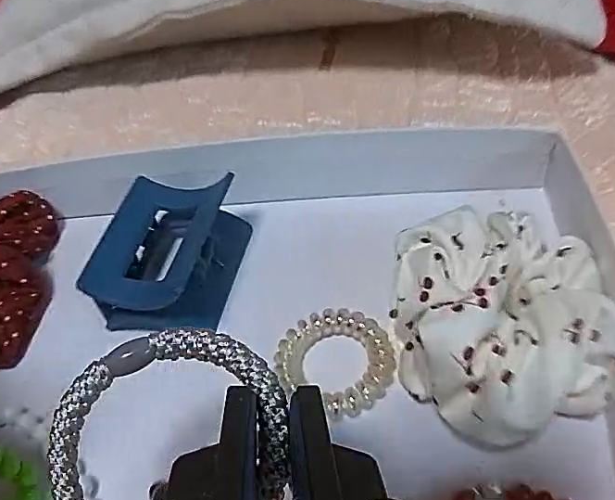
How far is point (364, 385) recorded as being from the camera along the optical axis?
0.190 m

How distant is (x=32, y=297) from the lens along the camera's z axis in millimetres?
225

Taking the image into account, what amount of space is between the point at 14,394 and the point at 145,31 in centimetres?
21.0

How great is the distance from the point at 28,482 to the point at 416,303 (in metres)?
0.152

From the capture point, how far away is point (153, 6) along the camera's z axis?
295 millimetres

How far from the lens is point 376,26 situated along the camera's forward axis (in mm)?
354

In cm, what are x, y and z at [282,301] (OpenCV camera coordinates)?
(-0.9, 2.0, 22.1)

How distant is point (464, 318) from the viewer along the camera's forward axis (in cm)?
16.1

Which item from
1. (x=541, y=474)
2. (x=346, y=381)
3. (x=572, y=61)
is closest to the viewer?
(x=541, y=474)

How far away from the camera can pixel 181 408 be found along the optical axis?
0.195 metres

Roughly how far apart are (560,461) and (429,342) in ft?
0.211

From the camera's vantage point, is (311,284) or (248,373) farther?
(311,284)

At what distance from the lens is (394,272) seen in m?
0.224

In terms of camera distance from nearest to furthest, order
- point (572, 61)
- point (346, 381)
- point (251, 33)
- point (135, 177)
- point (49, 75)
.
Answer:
point (346, 381) → point (135, 177) → point (572, 61) → point (251, 33) → point (49, 75)

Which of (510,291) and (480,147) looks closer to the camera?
(510,291)

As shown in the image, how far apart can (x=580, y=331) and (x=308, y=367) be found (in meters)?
0.094

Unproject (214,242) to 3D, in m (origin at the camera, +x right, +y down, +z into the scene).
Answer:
(-0.037, -0.003, 0.225)

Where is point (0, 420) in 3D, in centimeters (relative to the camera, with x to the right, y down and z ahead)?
(-12.2, 6.8, 19.7)

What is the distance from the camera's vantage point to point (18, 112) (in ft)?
1.118

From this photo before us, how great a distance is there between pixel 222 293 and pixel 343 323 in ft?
0.165

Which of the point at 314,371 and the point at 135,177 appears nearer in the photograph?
the point at 314,371

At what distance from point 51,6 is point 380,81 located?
0.700 ft

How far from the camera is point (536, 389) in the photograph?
0.493 feet
